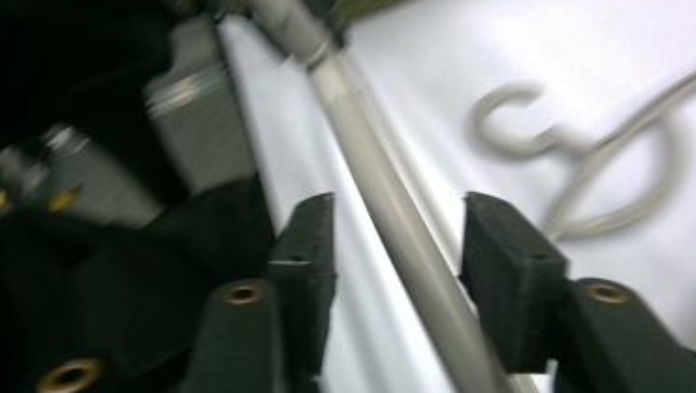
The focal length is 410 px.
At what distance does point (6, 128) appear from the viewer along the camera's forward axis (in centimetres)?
40.9

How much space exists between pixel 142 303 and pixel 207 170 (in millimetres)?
1029

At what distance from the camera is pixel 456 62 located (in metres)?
0.328

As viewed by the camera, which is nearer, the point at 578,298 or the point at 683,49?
the point at 578,298

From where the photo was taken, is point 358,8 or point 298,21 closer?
point 298,21

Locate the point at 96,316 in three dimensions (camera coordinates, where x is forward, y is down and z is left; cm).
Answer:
(27.1, 7.8, 16.3)

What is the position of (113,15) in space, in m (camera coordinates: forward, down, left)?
(0.400, -0.173, 0.223)

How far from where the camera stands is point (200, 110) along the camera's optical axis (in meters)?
1.405

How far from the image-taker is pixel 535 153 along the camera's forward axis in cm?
26.9

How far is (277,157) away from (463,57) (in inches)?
6.72

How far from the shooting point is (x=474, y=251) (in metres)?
0.089

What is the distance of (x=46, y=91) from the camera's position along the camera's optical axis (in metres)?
0.403

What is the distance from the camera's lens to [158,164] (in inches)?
21.18

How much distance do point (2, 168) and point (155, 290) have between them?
148.7 centimetres

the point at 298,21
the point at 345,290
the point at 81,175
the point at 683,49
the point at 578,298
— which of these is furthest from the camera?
the point at 81,175

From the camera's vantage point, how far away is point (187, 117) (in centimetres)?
140.1

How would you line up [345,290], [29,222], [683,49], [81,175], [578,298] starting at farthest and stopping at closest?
[81,175] → [29,222] → [683,49] → [345,290] → [578,298]

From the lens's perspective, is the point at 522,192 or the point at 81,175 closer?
the point at 522,192

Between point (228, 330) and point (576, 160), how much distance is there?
0.860ft

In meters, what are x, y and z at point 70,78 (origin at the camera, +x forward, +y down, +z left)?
(0.404, -0.114, 0.266)

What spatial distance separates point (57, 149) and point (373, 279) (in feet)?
5.365

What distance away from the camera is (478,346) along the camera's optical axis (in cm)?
8.6

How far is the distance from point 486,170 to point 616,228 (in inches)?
3.35
